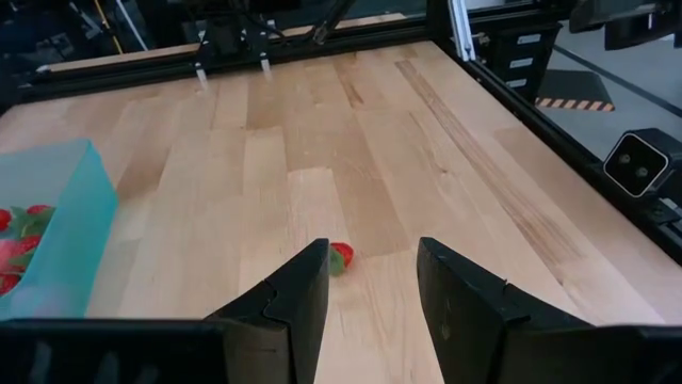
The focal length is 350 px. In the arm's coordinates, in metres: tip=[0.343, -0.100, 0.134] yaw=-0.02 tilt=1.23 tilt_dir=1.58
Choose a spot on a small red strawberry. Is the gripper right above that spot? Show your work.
Small red strawberry: at (36, 208)
Where the gripper would land: below the picture
Gap right in the picture ~ -0.305 m
Gap up in the picture ~ 0.162 m
Picture right, in the arm's axes = (cos(yaw), sin(yaw)) = (cos(-0.02), sin(-0.02)) = (1.000, -0.020)
Picture up, in the arm's axes = (-sin(yaw), cos(yaw)) = (0.020, 1.000)
Move = gap right * picture right + gap up * picture up = -0.305 * (1.000, -0.020) + 0.162 * (0.020, 1.000) = (-0.302, 0.168) m
New position = tip + move = (0.343, -0.100) + (-0.302, 0.168) = (0.041, 0.068) m
Length of the move = sqrt((-0.302)**2 + 0.168**2) = 0.346 m
Lined up (within 0.02 m)? 0.346 >= 0.02, so no
